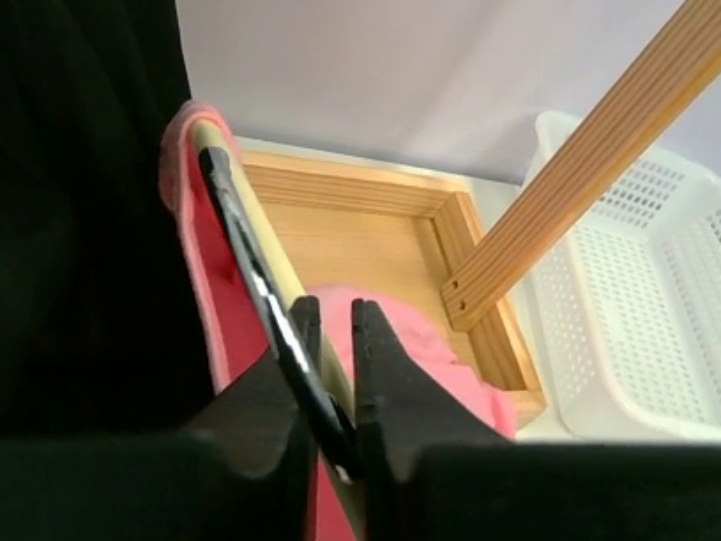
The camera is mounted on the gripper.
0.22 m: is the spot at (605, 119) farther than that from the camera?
Yes.

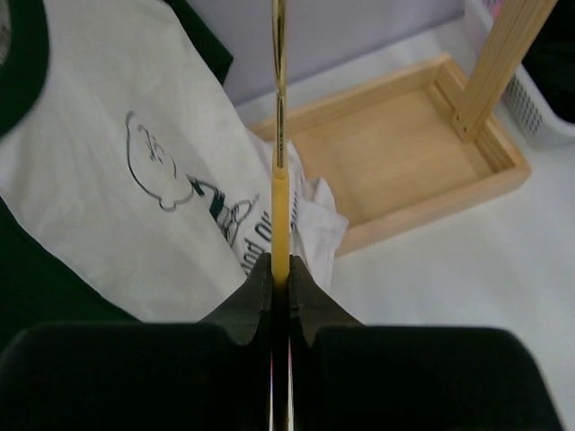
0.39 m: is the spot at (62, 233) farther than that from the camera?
No.

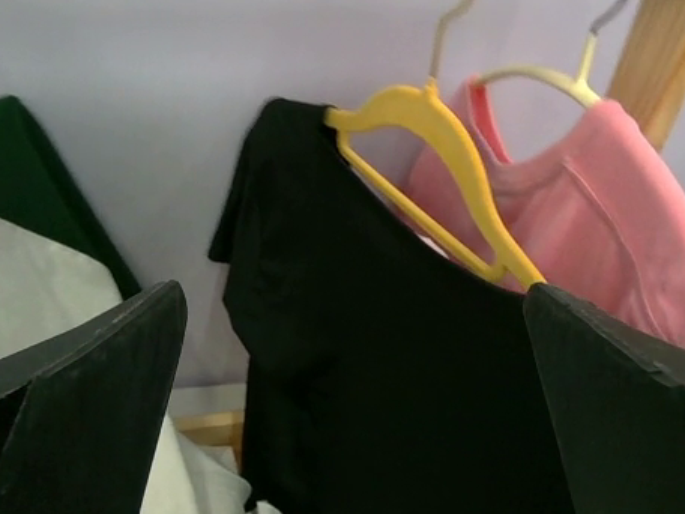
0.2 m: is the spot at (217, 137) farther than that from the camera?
Yes.

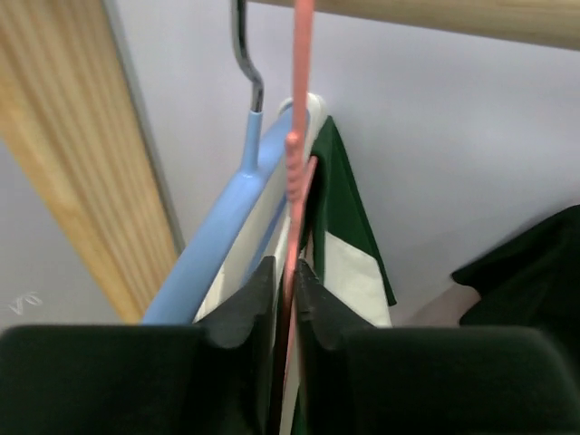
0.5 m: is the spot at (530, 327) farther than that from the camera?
No.

